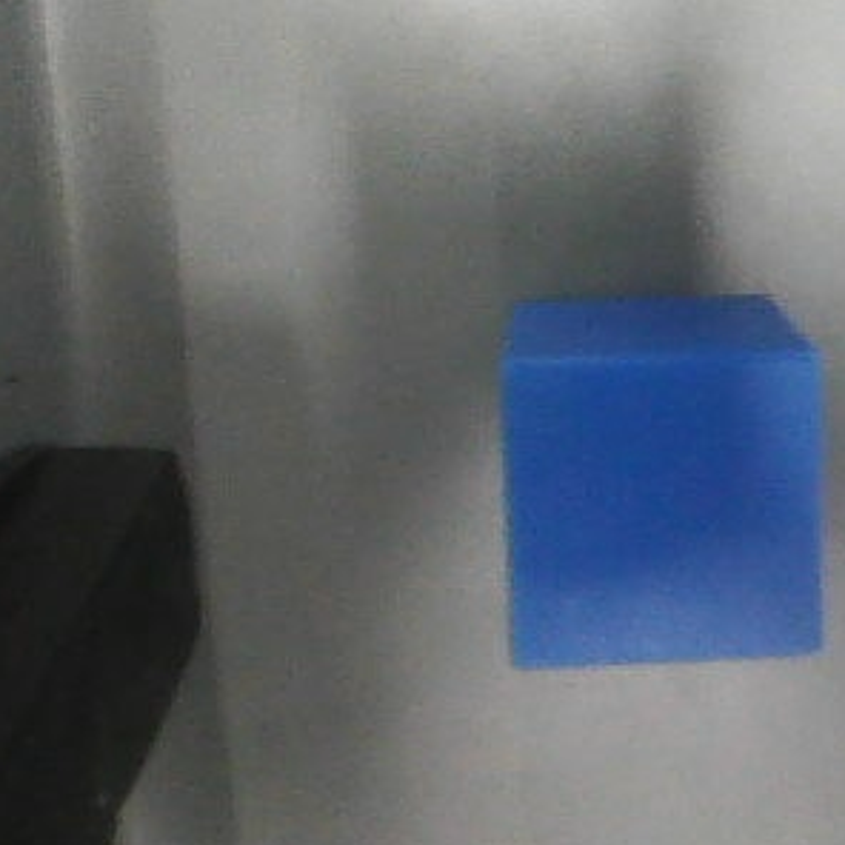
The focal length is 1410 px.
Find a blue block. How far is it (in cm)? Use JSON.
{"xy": [660, 415], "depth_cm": 15.3}
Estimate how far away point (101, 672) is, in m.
0.100
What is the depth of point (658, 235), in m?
0.188
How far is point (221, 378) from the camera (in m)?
0.185
